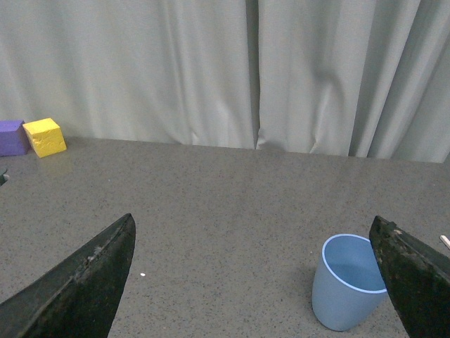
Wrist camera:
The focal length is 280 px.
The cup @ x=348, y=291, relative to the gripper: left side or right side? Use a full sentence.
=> Measured against the claw, the cup @ x=348, y=291 lies right.
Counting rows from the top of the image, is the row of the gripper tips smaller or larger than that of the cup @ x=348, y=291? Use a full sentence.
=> The row number is smaller for the gripper tips.
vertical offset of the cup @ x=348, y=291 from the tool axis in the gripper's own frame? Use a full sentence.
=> In gripper coordinates, the vertical correction needed to align with the cup @ x=348, y=291 is 171 millimeters down.
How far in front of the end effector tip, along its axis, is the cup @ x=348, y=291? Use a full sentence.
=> For the fingertips to be even with the cup @ x=348, y=291, the arm must advance 103 millimeters.
